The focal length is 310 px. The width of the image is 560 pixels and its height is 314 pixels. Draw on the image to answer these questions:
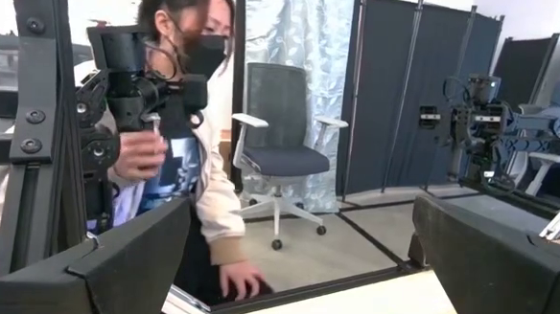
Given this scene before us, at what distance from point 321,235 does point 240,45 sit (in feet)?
4.47

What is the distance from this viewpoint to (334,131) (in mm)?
2310

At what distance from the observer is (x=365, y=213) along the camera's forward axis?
2.50m

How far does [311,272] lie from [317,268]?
0.203 feet

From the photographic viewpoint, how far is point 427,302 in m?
0.38

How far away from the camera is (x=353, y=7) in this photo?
7.110ft

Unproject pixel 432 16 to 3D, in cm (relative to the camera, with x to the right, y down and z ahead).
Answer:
(116.1, -106.5, 236.4)

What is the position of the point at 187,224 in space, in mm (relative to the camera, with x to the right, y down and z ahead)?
(-31, 23, 106)

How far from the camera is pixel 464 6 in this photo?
245.0 centimetres

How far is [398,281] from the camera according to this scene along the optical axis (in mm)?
417

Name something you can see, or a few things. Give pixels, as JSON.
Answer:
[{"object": "person", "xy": [180, 153]}]

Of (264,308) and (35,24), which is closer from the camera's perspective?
(35,24)

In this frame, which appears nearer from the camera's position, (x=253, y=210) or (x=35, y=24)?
(x=35, y=24)

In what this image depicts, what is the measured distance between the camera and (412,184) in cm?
273.5

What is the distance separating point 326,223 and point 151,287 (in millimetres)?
2282

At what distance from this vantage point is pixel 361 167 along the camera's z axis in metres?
2.54

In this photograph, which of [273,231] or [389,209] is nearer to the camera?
[273,231]

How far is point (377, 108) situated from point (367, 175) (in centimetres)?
54.9
